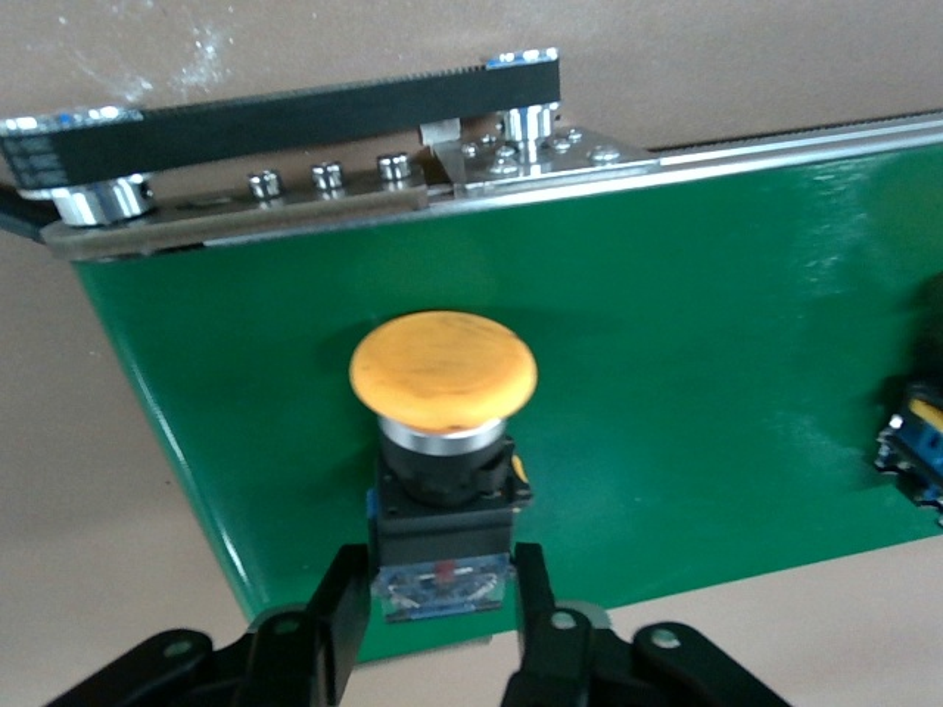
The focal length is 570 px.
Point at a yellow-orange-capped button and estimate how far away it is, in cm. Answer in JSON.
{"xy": [436, 371], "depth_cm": 11.6}
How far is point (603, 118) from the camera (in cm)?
18.9
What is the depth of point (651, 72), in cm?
18.5
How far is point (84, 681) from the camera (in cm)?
9.8
